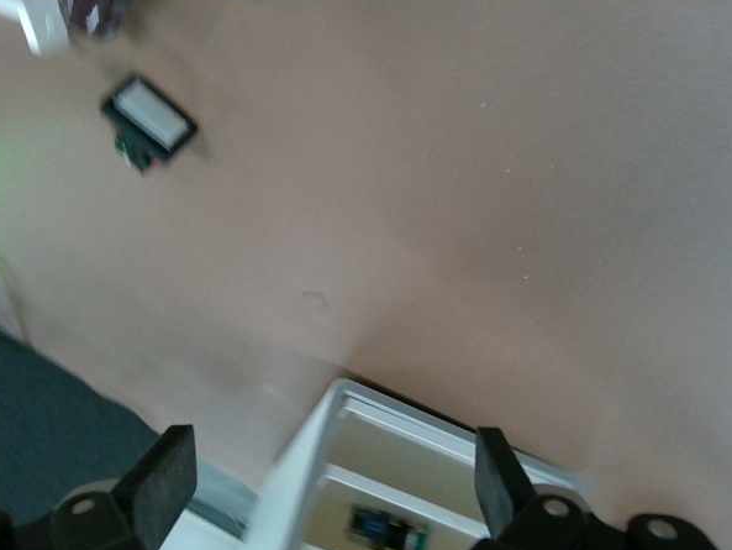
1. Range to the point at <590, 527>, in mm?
101 mm
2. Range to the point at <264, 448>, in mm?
688 mm
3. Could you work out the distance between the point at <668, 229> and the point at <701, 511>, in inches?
14.8 in
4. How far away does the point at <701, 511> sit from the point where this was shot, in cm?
48.0 cm
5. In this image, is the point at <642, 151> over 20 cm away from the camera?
Yes
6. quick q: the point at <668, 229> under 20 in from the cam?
Yes
